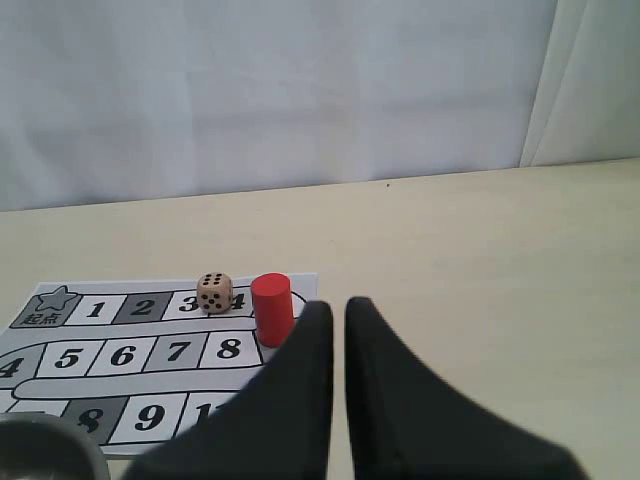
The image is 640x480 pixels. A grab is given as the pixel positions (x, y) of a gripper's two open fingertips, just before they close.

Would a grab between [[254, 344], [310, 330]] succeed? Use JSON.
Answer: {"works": false, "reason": "slips"}

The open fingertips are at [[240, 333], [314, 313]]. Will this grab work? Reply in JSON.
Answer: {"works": true}

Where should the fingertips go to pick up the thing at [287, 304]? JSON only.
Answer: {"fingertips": [[242, 317], [305, 307]]}

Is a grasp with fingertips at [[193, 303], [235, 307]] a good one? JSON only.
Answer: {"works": true}

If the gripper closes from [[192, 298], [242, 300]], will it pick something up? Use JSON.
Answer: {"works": true}

